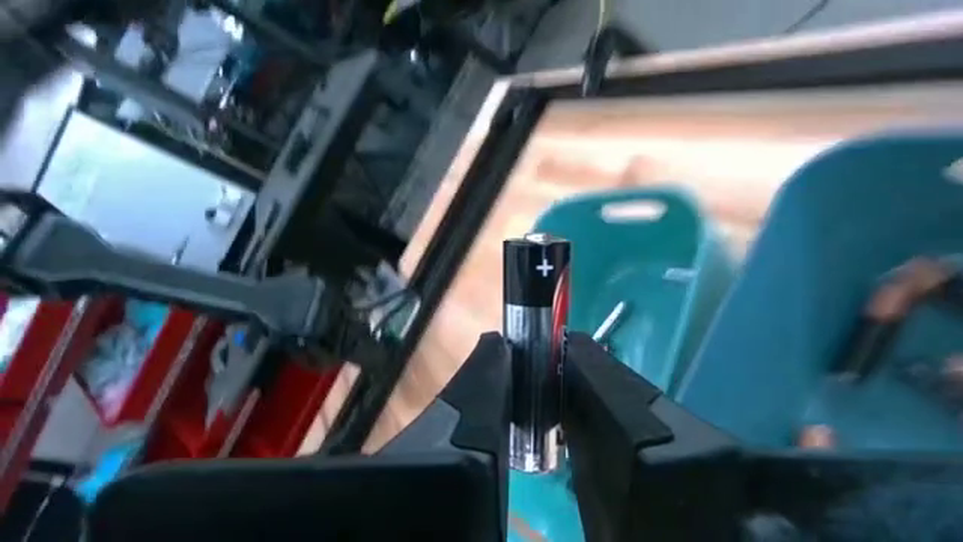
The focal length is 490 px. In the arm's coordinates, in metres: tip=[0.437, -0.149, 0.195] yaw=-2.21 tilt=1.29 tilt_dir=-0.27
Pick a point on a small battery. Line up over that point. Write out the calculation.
Small battery: at (536, 253)
Where the gripper would land: (888, 526)
Gap right in the image ~ 0.020 m (measured parallel to the ground, though from here the point appears left of the landing spot)
Gap up in the image ~ 0.005 m
Image right, in the arm's axes = (cos(yaw), sin(yaw)) = (cos(-2.21), sin(-2.21)) = (-0.597, -0.803)
Image up, in the arm's axes = (-sin(yaw), cos(yaw)) = (0.803, -0.597)
Move = gap right * image right + gap up * image up = 0.020 * (-0.597, -0.803) + 0.005 * (0.803, -0.597) = (-0.008, -0.019) m
Target = tip + move = (0.437, -0.149) + (-0.008, -0.019) = (0.429, -0.168) m
Distance to move = sqrt((-0.008)**2 + (-0.019)**2) = 0.021 m
Lined up to begin with (within 0.02 m)? 0.021 >= 0.02, so no
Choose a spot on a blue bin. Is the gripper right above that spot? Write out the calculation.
Blue bin: at (867, 208)
Where the gripper would land: (888, 526)
Gap right in the image ~ 0.064 m (measured parallel to the ground, though from here the point appears left of the landing spot)
Gap up in the image ~ 0.105 m
Image right, in the arm's axes = (cos(yaw), sin(yaw)) = (cos(-2.21), sin(-2.21)) = (-0.597, -0.803)
Image up, in the arm's axes = (-sin(yaw), cos(yaw)) = (0.803, -0.597)
Move = gap right * image right + gap up * image up = 0.064 * (-0.597, -0.803) + 0.105 * (0.803, -0.597) = (0.046, -0.114) m
Target = tip + move = (0.437, -0.149) + (0.046, -0.114) = (0.483, -0.263) m
Distance to move = sqrt(0.046**2 + (-0.114)**2) = 0.123 m
Lined up (within 0.02 m)? 0.123 >= 0.02, so no
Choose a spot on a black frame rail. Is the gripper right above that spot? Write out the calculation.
Black frame rail: at (914, 54)
Where the gripper would land: (888, 526)
Gap right in the image ~ 0.122 m
Gap up in the image ~ 0.201 m
Image right, in the arm's axes = (cos(yaw), sin(yaw)) = (cos(-2.21), sin(-2.21)) = (-0.597, -0.803)
Image up, in the arm's axes = (-sin(yaw), cos(yaw)) = (0.803, -0.597)
Move = gap right * image right + gap up * image up = 0.122 * (-0.597, -0.803) + 0.201 * (0.803, -0.597) = (0.089, -0.218) m
Target = tip + move = (0.437, -0.149) + (0.089, -0.218) = (0.526, -0.367) m
Distance to move = sqrt(0.089**2 + (-0.218)**2) = 0.235 m
Lined up (within 0.02 m)? 0.235 >= 0.02, so no
